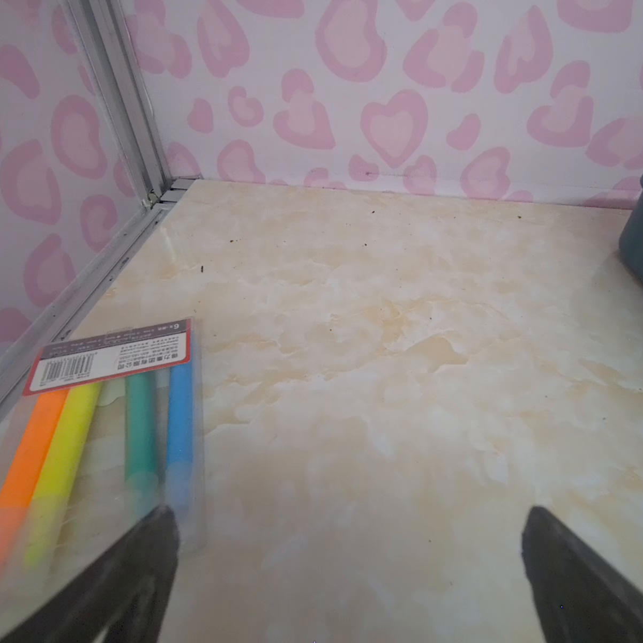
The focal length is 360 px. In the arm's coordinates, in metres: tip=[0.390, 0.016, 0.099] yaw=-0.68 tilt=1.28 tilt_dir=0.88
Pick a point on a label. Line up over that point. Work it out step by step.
Label: at (75, 363)
Where the gripper would land: (336, 609)
Offset right in the image ≈ -0.160 m
Offset up in the image ≈ 0.112 m
Image right, in the arm's axes = (cos(yaw), sin(yaw)) = (cos(-0.68), sin(-0.68)) = (0.778, -0.629)
Image up, in the arm's axes = (-sin(yaw), cos(yaw)) = (0.629, 0.778)
Move = offset right * image right + offset up * image up = -0.160 * (0.778, -0.629) + 0.112 * (0.629, 0.778) = (-0.054, 0.188) m
Goal = tip + move = (0.390, 0.016) + (-0.054, 0.188) = (0.336, 0.204) m
Length of the move = sqrt((-0.054)^2 + 0.188^2) = 0.196 m
Lined up to begin with (within 0.02 m)? 0.196 >= 0.02, so no
